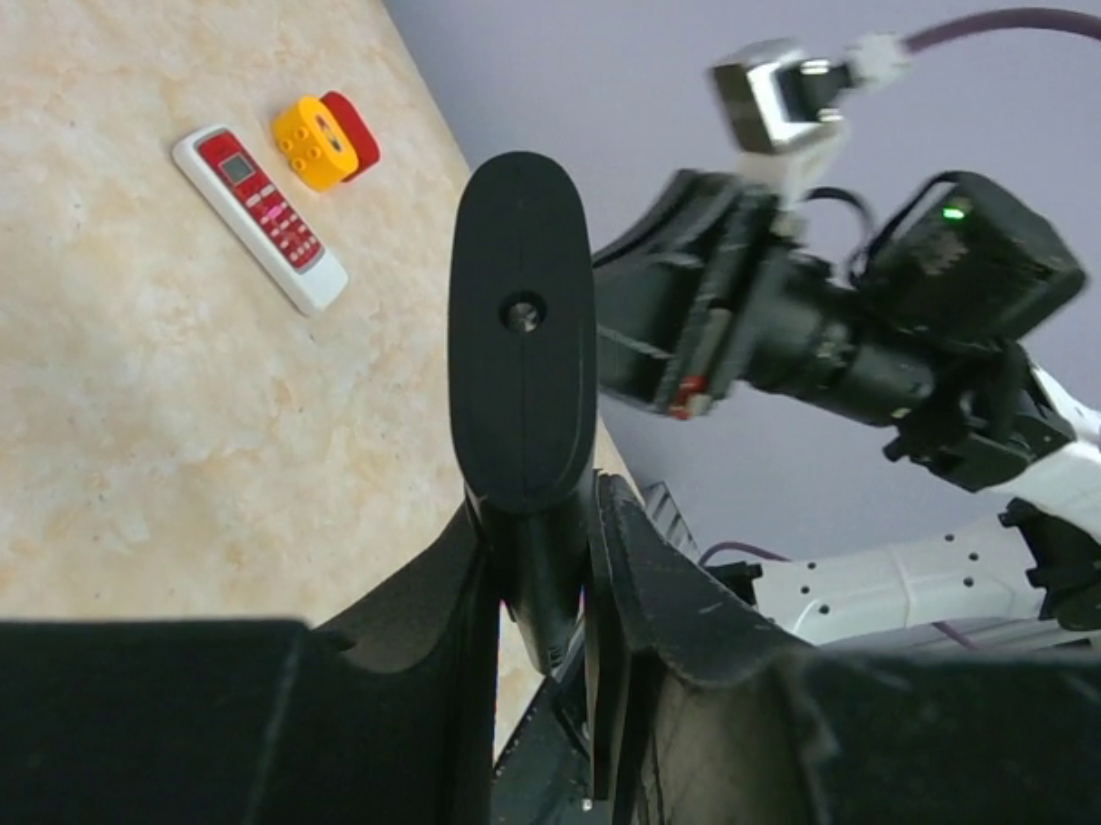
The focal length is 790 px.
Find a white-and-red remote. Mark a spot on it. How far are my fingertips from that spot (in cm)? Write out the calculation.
Where the fingertips would meet: at (554, 492), depth: about 14.9 cm
White-and-red remote: at (218, 165), depth: about 49.1 cm
Ahead = object depth - fingertip depth = 49.1 - 14.9 = 34.2 cm
Right of the fingertips: about -21.2 cm
Down from the fingertips: about -16.1 cm
Distance = sqrt(ahead^2 + right^2 + down^2) = sqrt(34.2^2 + (-21.2)^2 + (-16.1)^2) = 43.3 cm
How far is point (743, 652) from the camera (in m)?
0.071
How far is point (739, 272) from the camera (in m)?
0.313
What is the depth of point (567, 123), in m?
0.866
